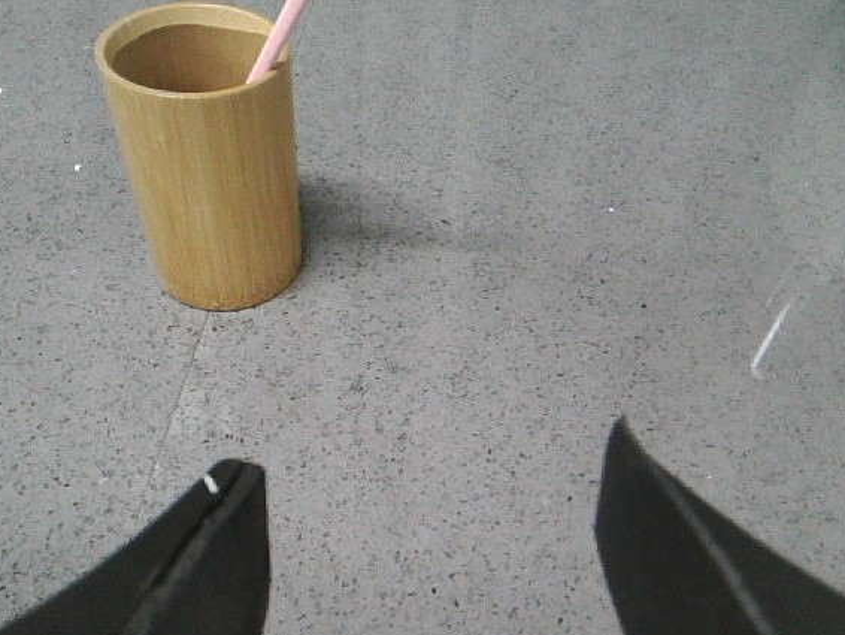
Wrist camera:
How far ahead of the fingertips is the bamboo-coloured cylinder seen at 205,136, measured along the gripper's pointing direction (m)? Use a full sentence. The fingertips would draw even with the bamboo-coloured cylinder seen at 205,136 after a forward move of 0.217m.
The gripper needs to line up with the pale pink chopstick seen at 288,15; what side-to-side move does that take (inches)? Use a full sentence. Lining my fingers up with the pale pink chopstick seen at 288,15 takes a sideways move of 2.2in to the left.
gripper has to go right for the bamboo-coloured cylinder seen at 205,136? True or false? false
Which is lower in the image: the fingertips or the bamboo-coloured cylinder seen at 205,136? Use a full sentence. In the image, the fingertips appear lower than the bamboo-coloured cylinder seen at 205,136.
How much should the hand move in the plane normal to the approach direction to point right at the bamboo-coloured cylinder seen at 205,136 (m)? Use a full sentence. The in-plane displacement from the gripper axis to the bamboo-coloured cylinder seen at 205,136 amounts to 0.093m to the left and 0.028m up.
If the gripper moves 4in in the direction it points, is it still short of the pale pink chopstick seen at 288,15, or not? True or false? true
